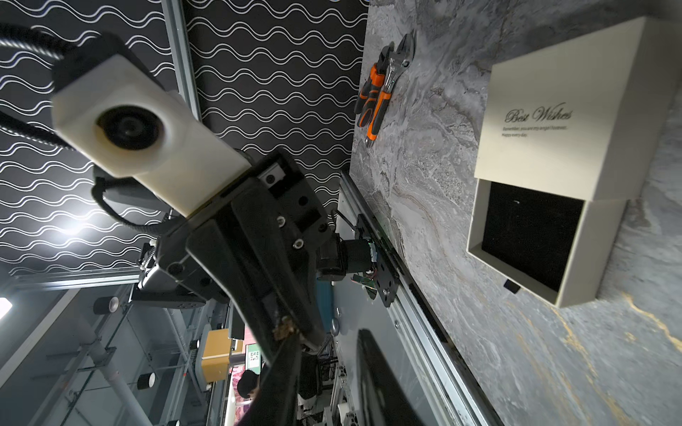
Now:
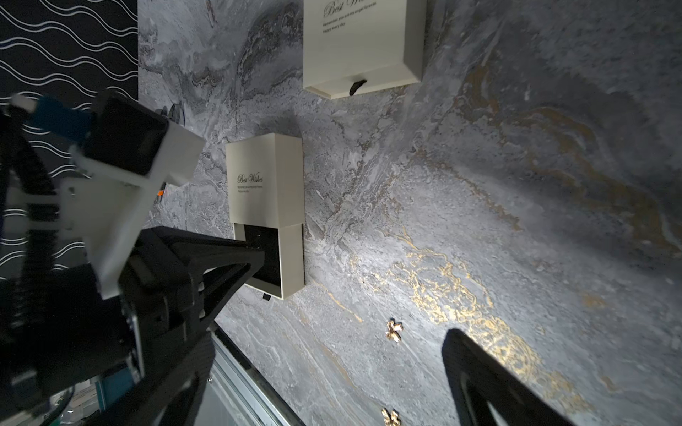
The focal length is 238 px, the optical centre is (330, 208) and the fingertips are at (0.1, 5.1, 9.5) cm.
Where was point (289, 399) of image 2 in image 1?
[503, 414]
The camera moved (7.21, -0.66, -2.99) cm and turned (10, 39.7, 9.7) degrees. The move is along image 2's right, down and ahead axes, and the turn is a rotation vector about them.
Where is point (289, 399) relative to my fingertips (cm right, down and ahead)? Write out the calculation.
Match in image 1: (503, 414)
Lens distortion: small
Without the rotation = (503, 414) rotated by (-10, -39.7, -9.7) degrees = (354, 415)
Disparity in x = 354 - 289 = 65 px
Pixels from centre = 354 - 330 = 24 px
Depth = (focal length × move right - pixels from centre × move ahead) / disparity = (238 × 7.21 - 24 × (-2.99)) / 65 = (1715.98 - (-71.76)) / 65 = 1787.74 / 65 = 27.5 cm
Right of the camera ≈ -4.7 cm
Down from the camera ≈ 20.7 cm
Offset = (right, down, depth) - fingertips = (-4.7, 20.7, 27.5) - (0.1, 5.1, 9.5) = (-4.8, 15.6, 18.0) cm
Is that point where the fingertips would close? no
